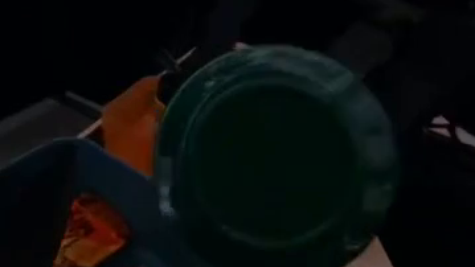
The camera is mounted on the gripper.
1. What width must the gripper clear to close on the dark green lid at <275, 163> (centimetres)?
About 4 cm
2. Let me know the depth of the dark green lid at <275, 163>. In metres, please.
About 0.08 m
